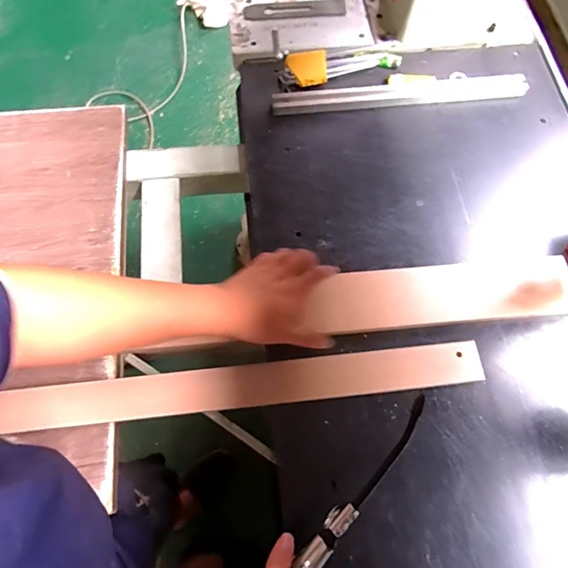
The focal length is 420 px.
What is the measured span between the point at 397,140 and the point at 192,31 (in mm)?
1426

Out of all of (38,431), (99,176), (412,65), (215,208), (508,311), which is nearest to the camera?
(38,431)

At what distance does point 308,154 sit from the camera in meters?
0.659

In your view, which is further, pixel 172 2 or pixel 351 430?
pixel 172 2

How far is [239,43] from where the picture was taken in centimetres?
72.0

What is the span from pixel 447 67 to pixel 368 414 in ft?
1.926

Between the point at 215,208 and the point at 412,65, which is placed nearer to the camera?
the point at 412,65

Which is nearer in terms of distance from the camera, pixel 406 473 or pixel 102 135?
pixel 406 473

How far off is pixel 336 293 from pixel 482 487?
0.930 ft

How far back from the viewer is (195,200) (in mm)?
1431

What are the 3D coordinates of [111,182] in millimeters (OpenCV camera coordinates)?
(-254, -149, 623)

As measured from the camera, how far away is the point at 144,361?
1.869 ft

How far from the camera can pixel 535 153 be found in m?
0.658

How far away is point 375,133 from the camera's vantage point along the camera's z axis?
0.671 meters

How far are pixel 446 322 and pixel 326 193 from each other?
0.830 feet

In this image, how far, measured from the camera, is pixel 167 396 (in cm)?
50.2

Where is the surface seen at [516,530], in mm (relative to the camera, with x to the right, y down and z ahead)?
(266, 283, 485)

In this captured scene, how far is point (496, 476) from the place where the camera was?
1.634 ft

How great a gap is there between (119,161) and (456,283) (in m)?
0.516

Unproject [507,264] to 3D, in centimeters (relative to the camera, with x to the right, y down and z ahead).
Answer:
(31.1, -2.7, 58.8)

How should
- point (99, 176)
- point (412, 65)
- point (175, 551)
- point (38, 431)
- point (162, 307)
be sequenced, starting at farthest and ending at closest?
point (175, 551), point (412, 65), point (99, 176), point (38, 431), point (162, 307)

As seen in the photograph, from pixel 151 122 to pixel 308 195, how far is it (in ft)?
4.017

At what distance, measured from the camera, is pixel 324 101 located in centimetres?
68.7
